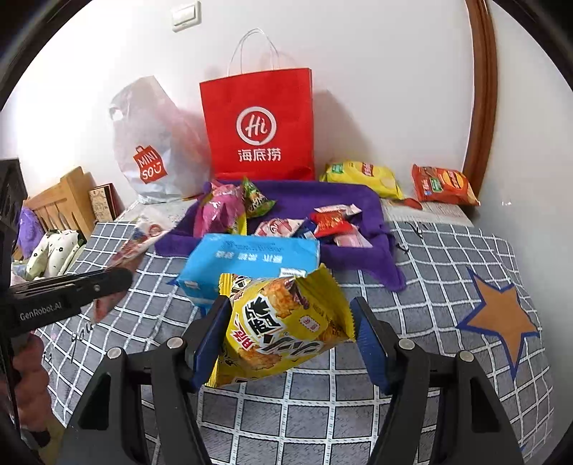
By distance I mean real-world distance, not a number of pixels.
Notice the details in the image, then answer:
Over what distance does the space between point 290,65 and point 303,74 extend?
0.148m

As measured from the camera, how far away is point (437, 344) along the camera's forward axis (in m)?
0.191

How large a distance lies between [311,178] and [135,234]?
0.375 meters

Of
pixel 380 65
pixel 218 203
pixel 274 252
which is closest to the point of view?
pixel 274 252

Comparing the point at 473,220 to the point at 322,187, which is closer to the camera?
the point at 322,187

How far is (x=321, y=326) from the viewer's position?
0.092m

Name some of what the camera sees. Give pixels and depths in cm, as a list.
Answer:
- red paper bag (258,125): 39.8 cm
- purple towel (357,200): 41.1 cm

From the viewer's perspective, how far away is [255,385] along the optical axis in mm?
180

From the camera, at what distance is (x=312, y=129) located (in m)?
0.390

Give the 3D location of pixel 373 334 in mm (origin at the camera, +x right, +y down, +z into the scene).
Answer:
(33, 36, 78)

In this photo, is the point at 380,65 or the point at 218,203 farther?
the point at 380,65

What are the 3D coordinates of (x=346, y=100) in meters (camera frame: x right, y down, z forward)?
(0.135, -0.349, 0.443)

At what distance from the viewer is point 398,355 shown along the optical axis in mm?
66

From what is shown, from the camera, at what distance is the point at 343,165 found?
47.7 cm

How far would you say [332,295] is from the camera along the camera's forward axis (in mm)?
94

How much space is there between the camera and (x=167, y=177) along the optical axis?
44.4 cm

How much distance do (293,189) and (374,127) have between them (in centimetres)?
27.5

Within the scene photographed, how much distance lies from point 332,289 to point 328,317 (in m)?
0.013
